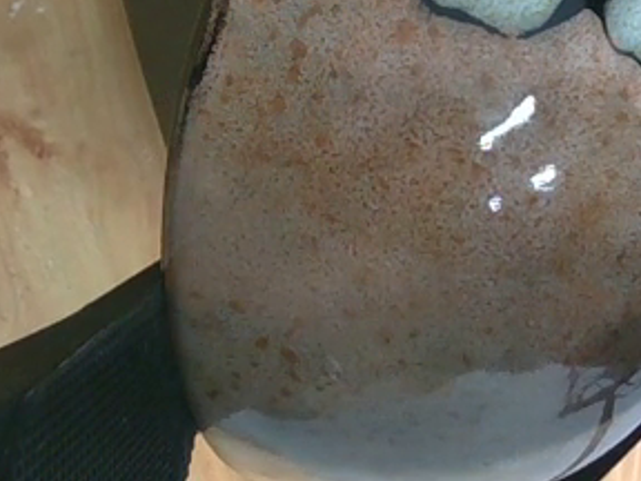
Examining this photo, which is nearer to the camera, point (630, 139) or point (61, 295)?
point (630, 139)

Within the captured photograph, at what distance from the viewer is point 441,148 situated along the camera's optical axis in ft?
0.363

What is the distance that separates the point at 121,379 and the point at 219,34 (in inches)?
1.62

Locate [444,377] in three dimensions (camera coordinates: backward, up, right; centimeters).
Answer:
(-12.1, -1.7, 1.6)

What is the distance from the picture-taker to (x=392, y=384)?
12.2cm

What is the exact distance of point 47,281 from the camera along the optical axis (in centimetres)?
22.6

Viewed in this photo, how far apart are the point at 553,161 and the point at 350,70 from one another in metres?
0.026

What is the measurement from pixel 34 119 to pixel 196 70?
0.095 m

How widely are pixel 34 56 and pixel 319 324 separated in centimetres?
10.5

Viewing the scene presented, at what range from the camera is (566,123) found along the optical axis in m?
0.111

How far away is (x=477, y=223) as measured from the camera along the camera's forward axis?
0.113 m

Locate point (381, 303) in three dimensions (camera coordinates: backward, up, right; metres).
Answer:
(-0.117, -0.007, 0.008)

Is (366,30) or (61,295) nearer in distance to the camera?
(366,30)

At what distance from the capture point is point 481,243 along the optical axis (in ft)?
0.372

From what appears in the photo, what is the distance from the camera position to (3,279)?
21.9 cm

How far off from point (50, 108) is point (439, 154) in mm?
116

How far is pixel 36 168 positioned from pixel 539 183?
0.128 metres

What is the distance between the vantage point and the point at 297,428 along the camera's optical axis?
5.09 inches

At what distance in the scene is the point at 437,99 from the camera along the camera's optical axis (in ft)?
0.360

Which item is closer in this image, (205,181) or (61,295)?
(205,181)

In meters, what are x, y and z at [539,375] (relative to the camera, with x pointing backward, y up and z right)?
(-0.121, -0.017, 0.028)
